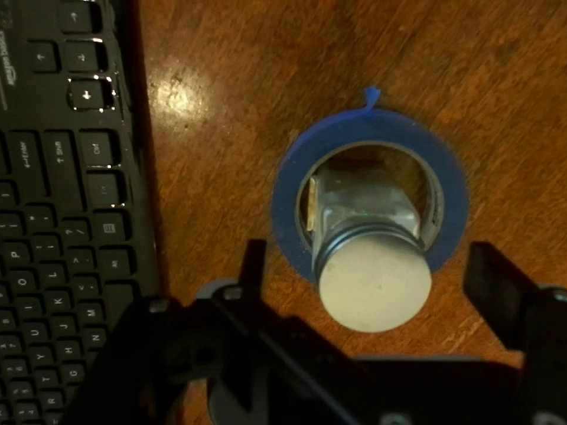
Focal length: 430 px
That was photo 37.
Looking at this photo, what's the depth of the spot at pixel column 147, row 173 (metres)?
0.262 metres
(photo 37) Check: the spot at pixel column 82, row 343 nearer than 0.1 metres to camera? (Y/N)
N
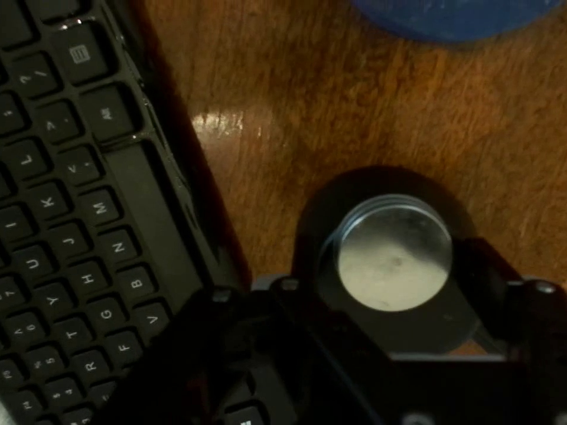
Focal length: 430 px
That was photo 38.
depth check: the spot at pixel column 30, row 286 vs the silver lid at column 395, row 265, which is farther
The spot at pixel column 30, row 286
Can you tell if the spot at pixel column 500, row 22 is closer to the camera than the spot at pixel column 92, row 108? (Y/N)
Y
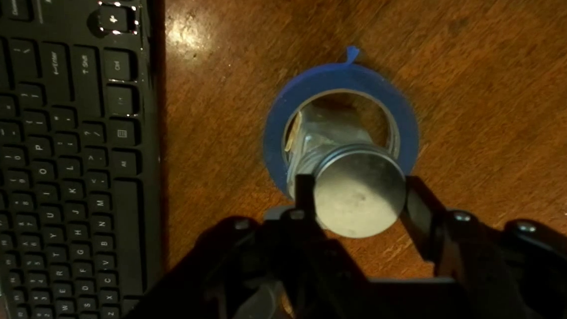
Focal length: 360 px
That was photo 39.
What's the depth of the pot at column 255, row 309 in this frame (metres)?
0.289 metres
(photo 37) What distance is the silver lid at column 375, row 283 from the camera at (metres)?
0.163 metres
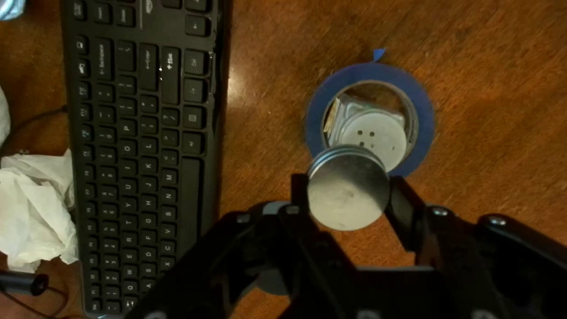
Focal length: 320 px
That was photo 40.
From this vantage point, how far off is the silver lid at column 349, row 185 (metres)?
0.166 metres
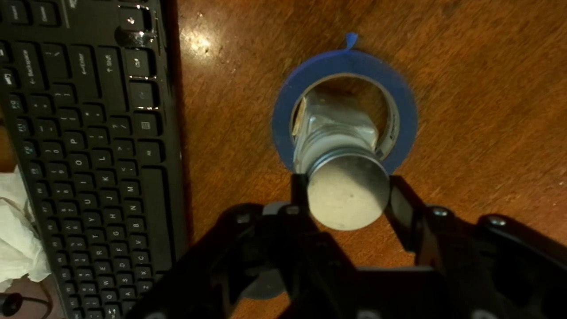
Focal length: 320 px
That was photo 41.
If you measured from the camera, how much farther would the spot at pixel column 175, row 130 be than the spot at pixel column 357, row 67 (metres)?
0.044 metres
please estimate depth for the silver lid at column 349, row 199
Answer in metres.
0.165 metres
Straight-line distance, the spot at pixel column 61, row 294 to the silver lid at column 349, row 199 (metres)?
0.336 metres
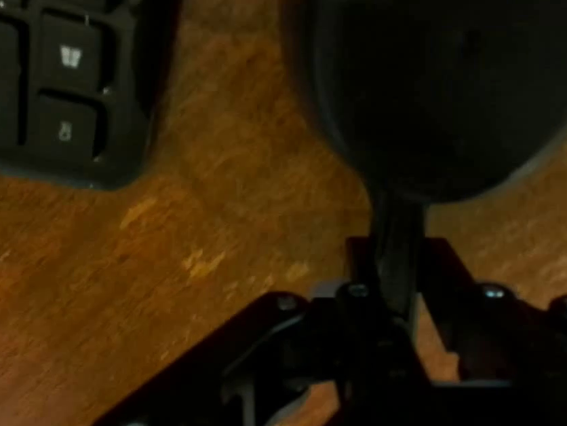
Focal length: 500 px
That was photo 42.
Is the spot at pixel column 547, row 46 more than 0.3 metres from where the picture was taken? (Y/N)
N
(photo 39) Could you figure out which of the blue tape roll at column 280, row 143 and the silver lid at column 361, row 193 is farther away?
The blue tape roll
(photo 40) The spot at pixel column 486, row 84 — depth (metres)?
0.280 metres
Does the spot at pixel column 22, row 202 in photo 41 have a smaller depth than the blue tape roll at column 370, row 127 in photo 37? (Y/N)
N
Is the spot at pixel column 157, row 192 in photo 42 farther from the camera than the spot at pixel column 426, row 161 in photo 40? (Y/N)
N
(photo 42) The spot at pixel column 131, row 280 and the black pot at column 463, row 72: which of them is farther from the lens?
The spot at pixel column 131, row 280
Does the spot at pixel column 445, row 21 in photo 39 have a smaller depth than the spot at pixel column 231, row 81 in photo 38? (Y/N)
N
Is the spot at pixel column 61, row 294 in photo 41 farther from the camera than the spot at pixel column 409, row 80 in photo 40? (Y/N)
Y
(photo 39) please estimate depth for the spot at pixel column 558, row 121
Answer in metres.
0.261 metres
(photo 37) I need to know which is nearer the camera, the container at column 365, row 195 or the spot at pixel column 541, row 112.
The container at column 365, row 195
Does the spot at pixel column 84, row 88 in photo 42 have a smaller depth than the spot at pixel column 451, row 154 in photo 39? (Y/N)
Y
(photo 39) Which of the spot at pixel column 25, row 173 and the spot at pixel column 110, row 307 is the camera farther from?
The spot at pixel column 110, row 307
